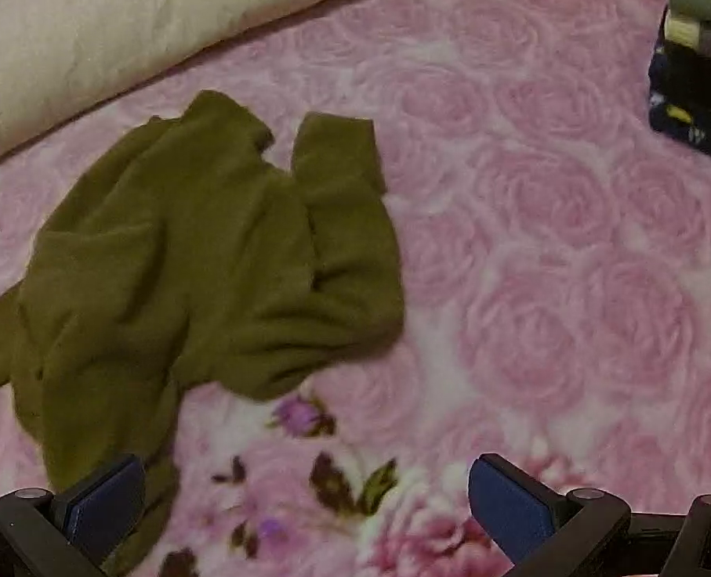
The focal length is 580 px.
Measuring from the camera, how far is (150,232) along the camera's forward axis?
0.519 metres

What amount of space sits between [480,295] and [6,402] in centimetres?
46.3

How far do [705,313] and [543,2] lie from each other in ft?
1.526

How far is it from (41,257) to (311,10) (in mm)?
494

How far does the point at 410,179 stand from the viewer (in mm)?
566

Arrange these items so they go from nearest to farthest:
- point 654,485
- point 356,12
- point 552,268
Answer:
1. point 654,485
2. point 552,268
3. point 356,12

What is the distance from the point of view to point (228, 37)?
0.688m

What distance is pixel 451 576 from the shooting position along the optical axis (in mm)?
386

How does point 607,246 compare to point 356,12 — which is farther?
point 356,12

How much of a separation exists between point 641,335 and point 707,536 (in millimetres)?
427

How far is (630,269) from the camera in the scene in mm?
489

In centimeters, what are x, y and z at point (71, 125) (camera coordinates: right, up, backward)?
(-36.2, 21.7, -67.3)

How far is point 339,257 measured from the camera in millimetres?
495

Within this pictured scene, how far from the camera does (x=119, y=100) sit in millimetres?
682

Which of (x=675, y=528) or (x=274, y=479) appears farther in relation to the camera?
(x=274, y=479)

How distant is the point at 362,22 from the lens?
2.303 feet

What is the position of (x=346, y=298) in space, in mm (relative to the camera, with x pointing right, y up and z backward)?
(-7, -8, -473)

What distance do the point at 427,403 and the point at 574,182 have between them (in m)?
0.268

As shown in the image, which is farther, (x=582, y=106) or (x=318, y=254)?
(x=582, y=106)

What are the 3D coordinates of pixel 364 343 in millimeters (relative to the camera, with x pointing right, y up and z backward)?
(7, -45, -485)

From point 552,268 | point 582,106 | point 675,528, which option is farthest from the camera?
point 582,106

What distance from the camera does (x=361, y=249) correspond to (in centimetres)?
49.8

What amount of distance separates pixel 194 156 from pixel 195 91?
0.144 metres
